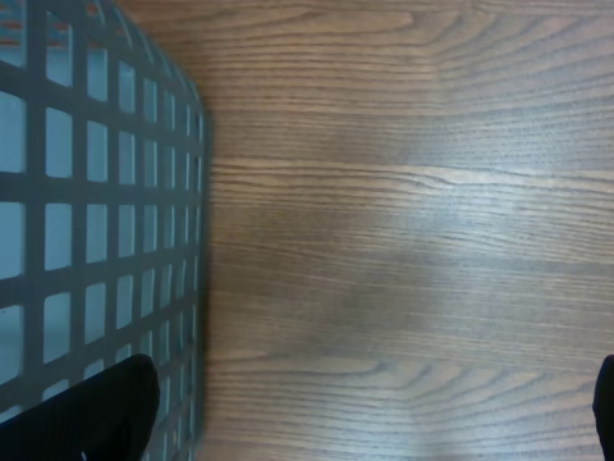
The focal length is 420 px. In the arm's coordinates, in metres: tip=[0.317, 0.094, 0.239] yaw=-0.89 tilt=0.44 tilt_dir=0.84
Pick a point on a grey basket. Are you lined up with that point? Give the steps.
Grey basket: at (83, 129)
Going straight down, the gripper lands at: (389, 267)
Gap right in the picture ≈ -0.139 m
Gap up in the picture ≈ 0.078 m
Picture right, in the arm's axes = (cos(yaw), sin(yaw)) = (cos(-0.89), sin(-0.89)) = (0.629, -0.777)
Picture up, in the arm's axes = (-sin(yaw), cos(yaw)) = (0.777, 0.629)
Move = gap right * picture right + gap up * picture up = -0.139 * (0.629, -0.777) + 0.078 * (0.777, 0.629) = (-0.027, 0.157) m
New position = tip + move = (0.317, 0.094) + (-0.027, 0.157) = (0.290, 0.251) m
Distance to move = sqrt((-0.027)^2 + 0.157^2) = 0.159 m
Lined up (within 0.02 m)? 0.159 >= 0.02, so no
